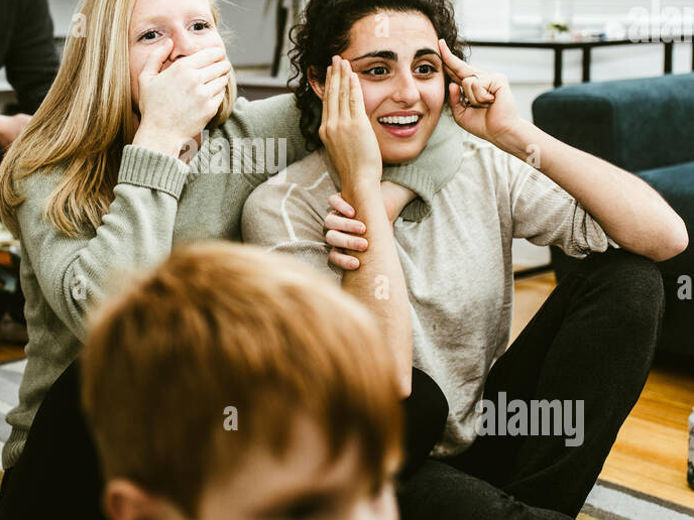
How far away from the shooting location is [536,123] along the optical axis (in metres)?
2.77

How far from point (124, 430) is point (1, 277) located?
251 centimetres

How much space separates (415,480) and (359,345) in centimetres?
76

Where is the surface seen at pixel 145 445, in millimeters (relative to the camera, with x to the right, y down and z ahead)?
(-112, 103, 646)

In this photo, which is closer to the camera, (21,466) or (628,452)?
(21,466)

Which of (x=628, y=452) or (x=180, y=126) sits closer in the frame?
(x=180, y=126)

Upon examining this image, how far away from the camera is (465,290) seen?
1499 millimetres

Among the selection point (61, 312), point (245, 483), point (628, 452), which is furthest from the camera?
point (628, 452)

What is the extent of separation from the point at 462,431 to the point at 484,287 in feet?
0.60

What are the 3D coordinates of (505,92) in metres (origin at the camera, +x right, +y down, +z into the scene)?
(0.20, -0.22, 1.51)

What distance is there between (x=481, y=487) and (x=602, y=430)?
18cm

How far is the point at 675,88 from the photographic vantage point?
2.71m

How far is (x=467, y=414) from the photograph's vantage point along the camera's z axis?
4.99 feet

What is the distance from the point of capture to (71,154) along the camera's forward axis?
147 cm

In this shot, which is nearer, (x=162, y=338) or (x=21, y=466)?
(x=162, y=338)

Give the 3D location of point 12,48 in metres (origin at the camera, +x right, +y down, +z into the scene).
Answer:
(-0.83, -0.53, 2.83)

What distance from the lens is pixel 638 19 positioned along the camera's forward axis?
3.64m

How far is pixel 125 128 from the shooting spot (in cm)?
151

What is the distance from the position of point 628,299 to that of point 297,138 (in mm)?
493

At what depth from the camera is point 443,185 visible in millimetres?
1527

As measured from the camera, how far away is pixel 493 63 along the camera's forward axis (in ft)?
12.3

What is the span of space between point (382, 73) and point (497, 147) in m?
0.20

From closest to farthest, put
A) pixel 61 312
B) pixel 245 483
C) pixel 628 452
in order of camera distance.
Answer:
pixel 245 483
pixel 61 312
pixel 628 452
